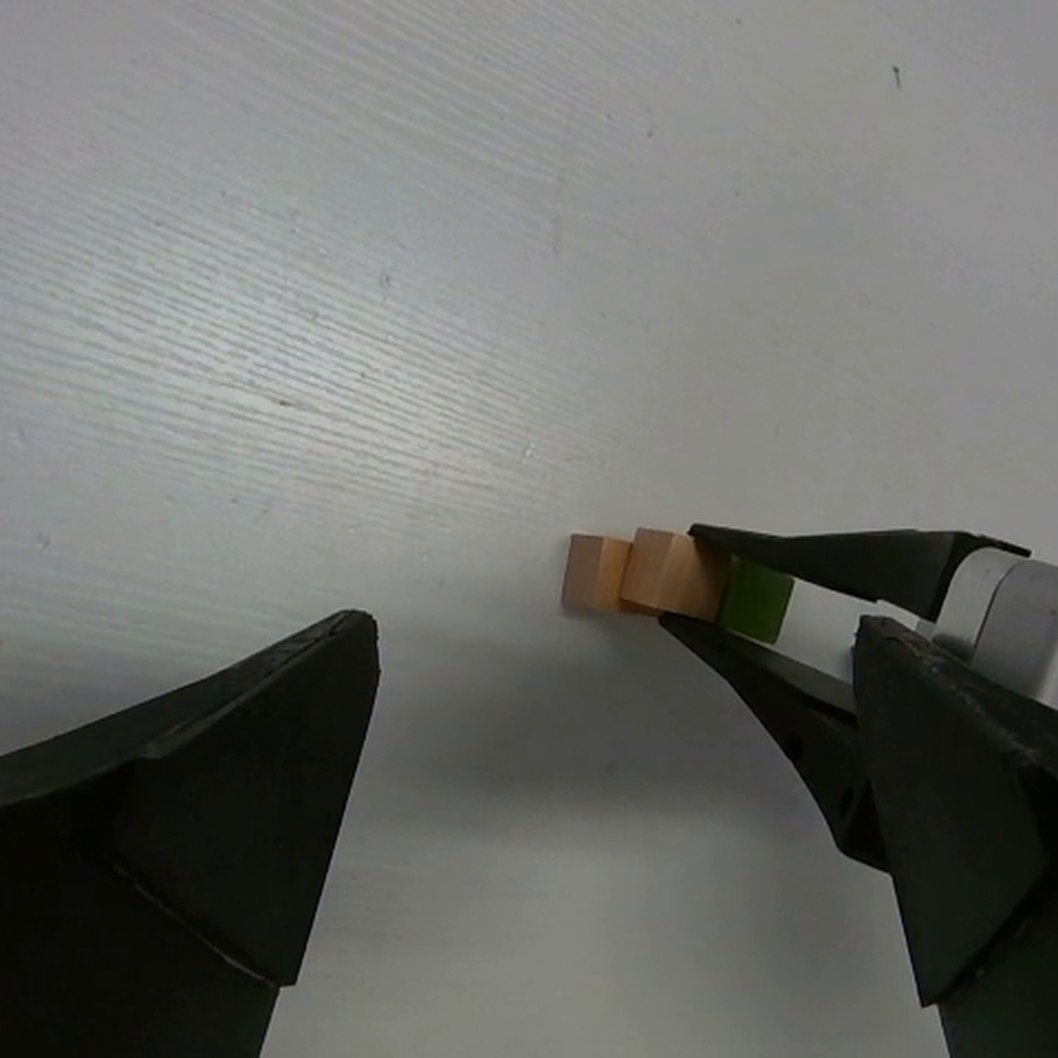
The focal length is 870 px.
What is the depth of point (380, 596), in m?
0.28
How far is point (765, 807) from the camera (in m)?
0.36
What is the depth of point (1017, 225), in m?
0.43
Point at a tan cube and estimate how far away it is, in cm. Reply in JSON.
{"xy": [675, 574], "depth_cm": 28.0}
